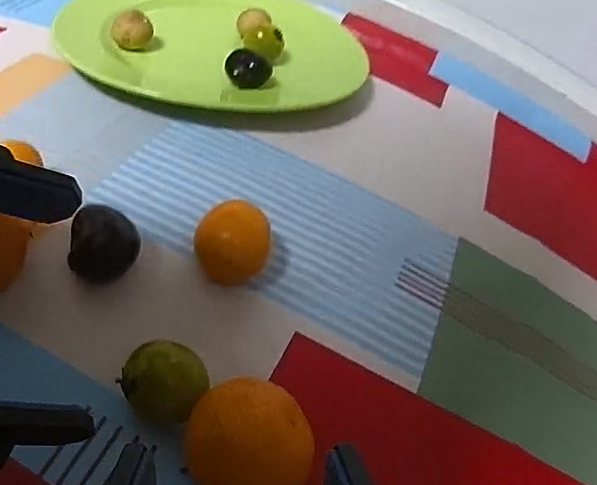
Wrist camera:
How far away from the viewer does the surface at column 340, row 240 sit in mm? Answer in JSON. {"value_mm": 244}
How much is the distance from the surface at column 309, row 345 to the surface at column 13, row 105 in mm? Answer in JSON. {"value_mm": 214}
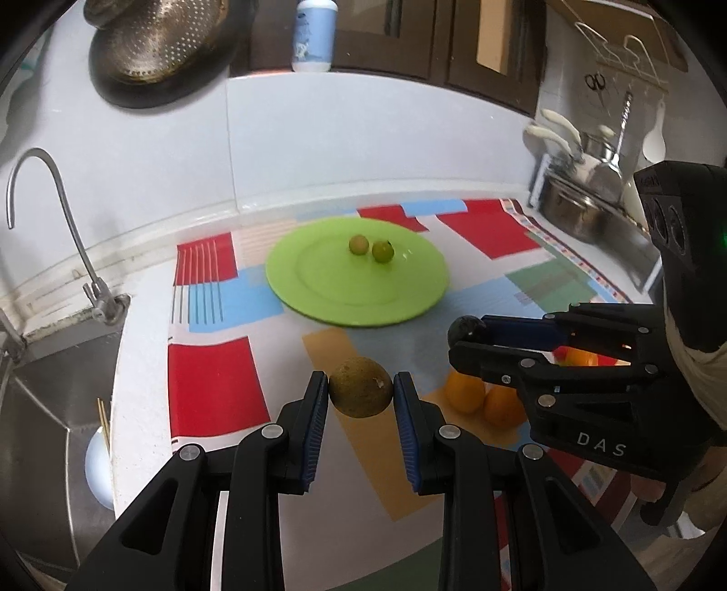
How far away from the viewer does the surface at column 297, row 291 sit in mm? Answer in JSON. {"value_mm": 286}
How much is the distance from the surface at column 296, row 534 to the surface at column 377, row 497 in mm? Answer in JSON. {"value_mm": 62}
